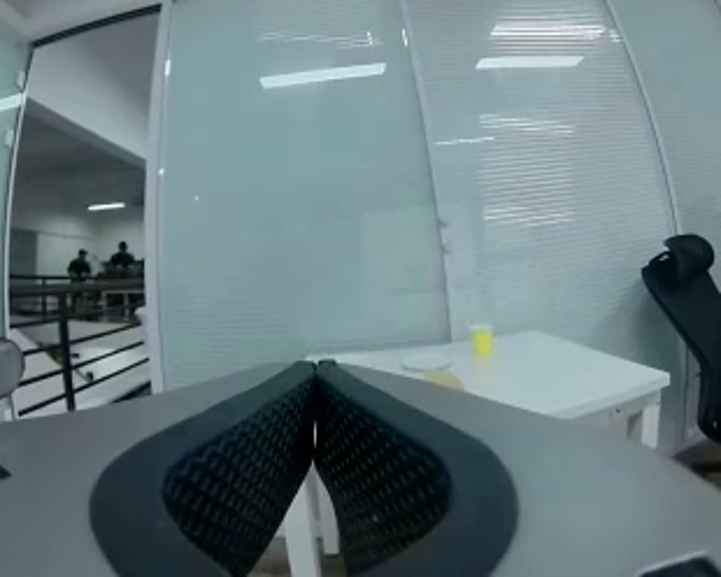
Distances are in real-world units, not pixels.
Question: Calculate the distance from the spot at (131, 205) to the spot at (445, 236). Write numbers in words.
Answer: Two hundred sixty-three centimetres

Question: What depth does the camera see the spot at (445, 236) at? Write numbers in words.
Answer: One hundred twenty-three centimetres

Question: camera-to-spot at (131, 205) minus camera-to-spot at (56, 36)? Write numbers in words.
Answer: One hundred forty-three centimetres

